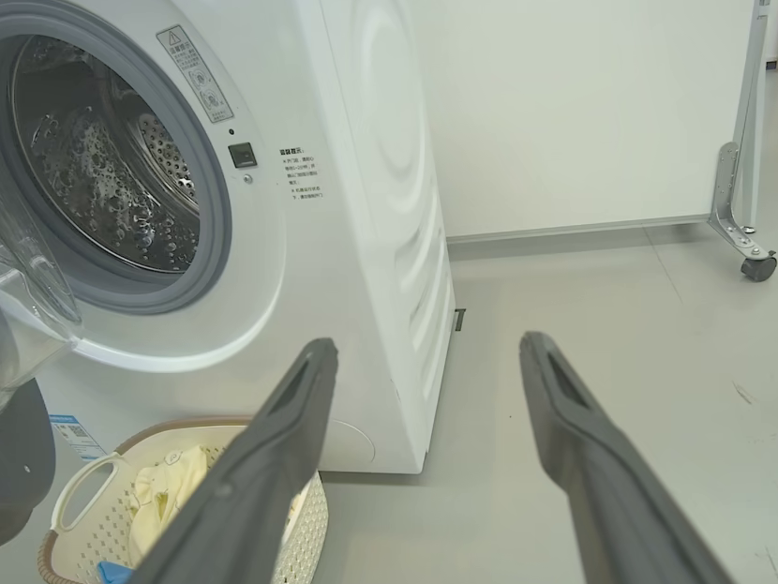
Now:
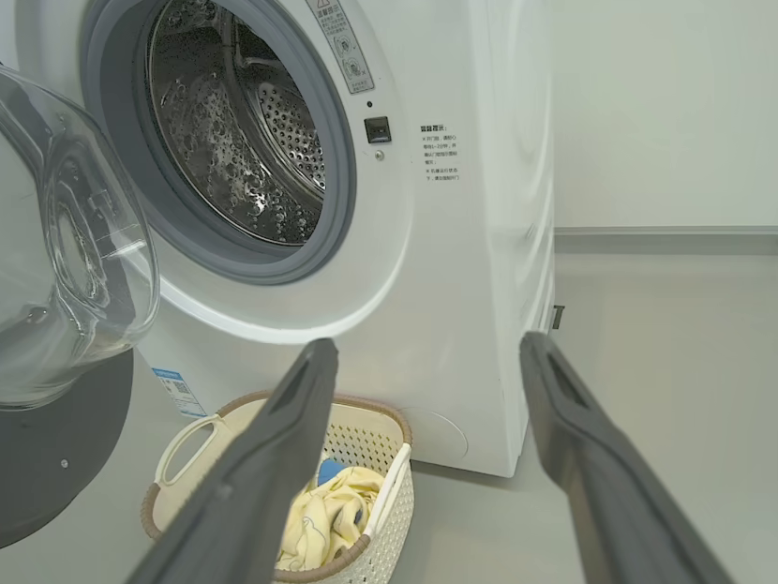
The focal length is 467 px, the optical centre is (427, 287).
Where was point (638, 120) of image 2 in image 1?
[514, 133]
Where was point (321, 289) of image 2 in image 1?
[211, 313]
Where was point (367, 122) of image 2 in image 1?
[232, 148]
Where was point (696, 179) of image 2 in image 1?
[571, 183]
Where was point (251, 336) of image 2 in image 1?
[144, 369]
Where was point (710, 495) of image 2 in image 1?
hidden
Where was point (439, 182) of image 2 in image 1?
[304, 200]
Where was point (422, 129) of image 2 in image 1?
[281, 153]
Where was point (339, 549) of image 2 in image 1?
hidden
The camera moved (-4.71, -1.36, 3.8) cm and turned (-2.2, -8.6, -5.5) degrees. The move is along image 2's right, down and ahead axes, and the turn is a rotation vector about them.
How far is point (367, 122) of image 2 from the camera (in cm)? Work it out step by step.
Match in image 1: (232, 148)
Lens distortion: small
With the camera's turn undone = (232, 148) rotated by (2.2, 8.6, 5.5) degrees = (322, 121)
Shift in x = 322 - 367 = -45 px
Pixels from centre = 322 - 427 = -105 px
Depth = (focal length * move right - pixels from centre * move ahead) / shift = (467 * (-4.71) - (-105) * 3.8) / (-45) = (-2199.57 - (-399)) / (-45) = -1800.57 / (-45) = 40.0 cm
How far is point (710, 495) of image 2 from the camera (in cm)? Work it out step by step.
Match in image 1: hidden, so can't triangulate
Depth: about 55.6 cm
